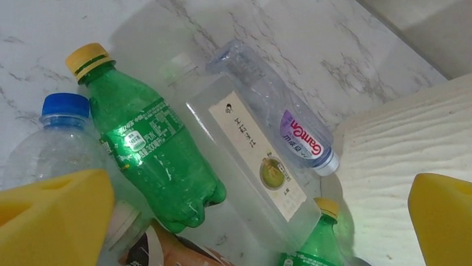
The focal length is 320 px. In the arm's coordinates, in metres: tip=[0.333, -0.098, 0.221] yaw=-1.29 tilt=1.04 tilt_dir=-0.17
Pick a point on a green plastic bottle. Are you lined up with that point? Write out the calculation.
Green plastic bottle: pixel (153, 149)
Where the gripper would land if lowered straight down: (105, 200)
Offset right in the picture ~ 0.014 m
Offset up in the picture ~ 0.035 m
Picture right, in the arm's axes = (cos(yaw), sin(yaw)) = (cos(-1.29), sin(-1.29)) = (0.277, -0.961)
Picture up, in the arm's axes = (-sin(yaw), cos(yaw)) = (0.961, 0.277)
Move = offset right * picture right + offset up * picture up = 0.014 * (0.277, -0.961) + 0.035 * (0.961, 0.277) = (0.038, -0.004) m
New position = tip + move = (0.333, -0.098) + (0.038, -0.004) = (0.371, -0.102) m
Distance to move = sqrt(0.038**2 + (-0.004)**2) = 0.038 m
Lined up (within 0.02 m)? 0.038 >= 0.02, so no
